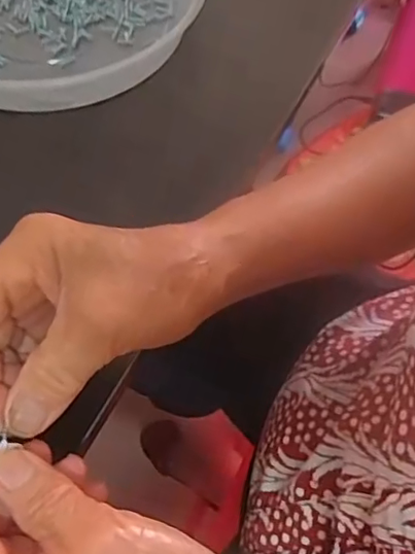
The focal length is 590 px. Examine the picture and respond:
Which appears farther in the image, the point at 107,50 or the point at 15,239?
the point at 107,50

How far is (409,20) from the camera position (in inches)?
46.12

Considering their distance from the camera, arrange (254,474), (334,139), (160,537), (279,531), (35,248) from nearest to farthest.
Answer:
(160,537), (35,248), (279,531), (254,474), (334,139)

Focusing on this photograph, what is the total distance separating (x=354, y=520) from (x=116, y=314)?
0.165 metres

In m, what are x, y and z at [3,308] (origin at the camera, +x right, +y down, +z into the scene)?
(-0.080, 0.013, 0.228)

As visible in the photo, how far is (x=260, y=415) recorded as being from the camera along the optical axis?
0.630 meters

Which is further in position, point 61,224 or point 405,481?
point 405,481

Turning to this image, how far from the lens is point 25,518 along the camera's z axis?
208 mm

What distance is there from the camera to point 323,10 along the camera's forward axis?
87.0 cm

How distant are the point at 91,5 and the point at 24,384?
337 mm

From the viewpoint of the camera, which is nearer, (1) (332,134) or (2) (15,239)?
(2) (15,239)

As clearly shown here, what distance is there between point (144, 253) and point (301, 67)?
0.805 meters

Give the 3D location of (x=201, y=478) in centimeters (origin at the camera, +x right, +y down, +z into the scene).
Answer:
(-1.0, 28.0, 81.9)

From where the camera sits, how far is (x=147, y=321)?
0.223 metres

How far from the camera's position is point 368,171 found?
0.311 m

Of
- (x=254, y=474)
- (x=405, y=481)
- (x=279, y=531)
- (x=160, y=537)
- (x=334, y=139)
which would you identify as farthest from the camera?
(x=334, y=139)

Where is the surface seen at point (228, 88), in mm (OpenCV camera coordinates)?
(31, -303, 972)

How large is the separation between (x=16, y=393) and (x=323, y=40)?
0.829m

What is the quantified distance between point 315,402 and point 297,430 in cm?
2.1

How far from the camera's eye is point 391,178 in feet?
1.022

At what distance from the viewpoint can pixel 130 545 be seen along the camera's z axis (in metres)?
0.190

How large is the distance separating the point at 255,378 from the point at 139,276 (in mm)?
434

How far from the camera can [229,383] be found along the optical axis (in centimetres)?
63.7
